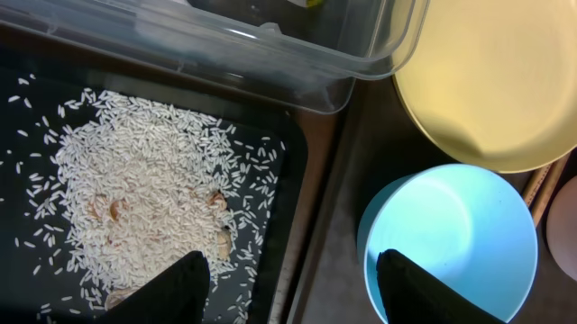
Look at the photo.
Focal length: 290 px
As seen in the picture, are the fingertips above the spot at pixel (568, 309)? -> Yes.
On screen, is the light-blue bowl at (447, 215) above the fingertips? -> Yes.
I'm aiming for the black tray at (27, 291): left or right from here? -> left
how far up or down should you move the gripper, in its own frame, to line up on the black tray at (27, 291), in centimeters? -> Move the gripper 9.1 centimeters down.
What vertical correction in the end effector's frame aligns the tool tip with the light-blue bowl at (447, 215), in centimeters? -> You'd move 6.5 centimeters down.
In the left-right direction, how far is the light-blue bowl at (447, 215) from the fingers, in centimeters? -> Looks like 12.3 centimeters to the right.
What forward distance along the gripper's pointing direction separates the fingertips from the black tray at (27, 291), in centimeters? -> Approx. 6.6 centimeters.
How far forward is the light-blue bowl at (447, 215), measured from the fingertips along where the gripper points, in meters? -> Estimated 0.116 meters.
